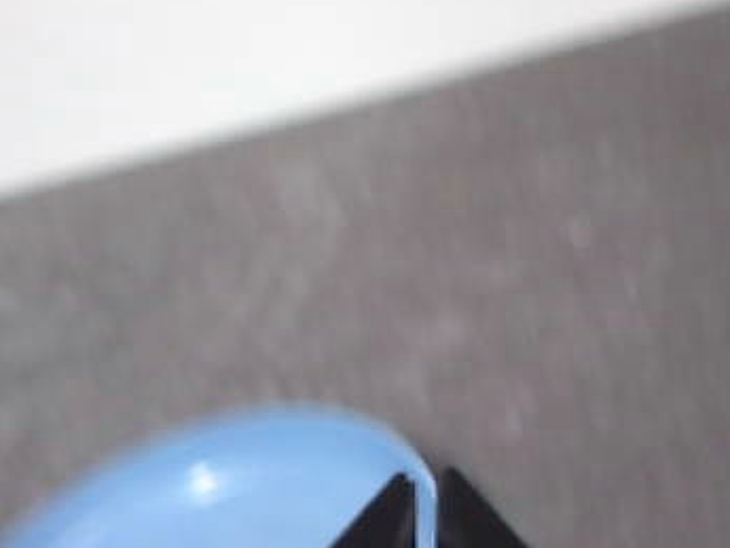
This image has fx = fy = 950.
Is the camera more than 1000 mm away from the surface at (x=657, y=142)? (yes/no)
No.

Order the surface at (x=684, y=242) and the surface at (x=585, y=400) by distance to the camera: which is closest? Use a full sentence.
Of the surface at (x=684, y=242) and the surface at (x=585, y=400), the one in front from the camera's view is the surface at (x=585, y=400).

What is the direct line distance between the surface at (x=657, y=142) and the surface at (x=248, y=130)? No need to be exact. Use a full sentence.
Between the surface at (x=657, y=142) and the surface at (x=248, y=130), the distance is 368 mm.

